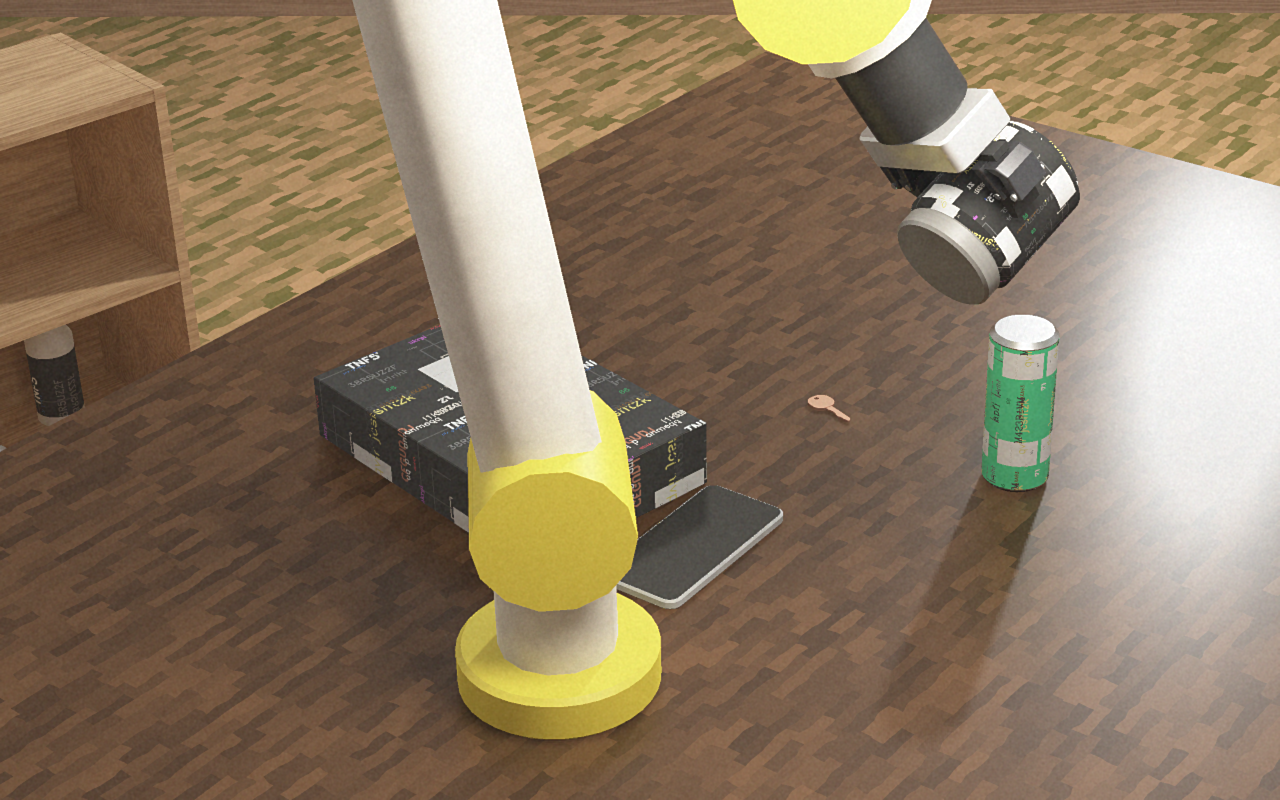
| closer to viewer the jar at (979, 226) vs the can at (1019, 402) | jar |
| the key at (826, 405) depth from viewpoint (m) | 1.92 |
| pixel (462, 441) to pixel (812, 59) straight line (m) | 0.56 |
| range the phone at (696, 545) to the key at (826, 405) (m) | 0.24 |
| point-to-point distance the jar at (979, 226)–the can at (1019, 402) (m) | 0.38 |
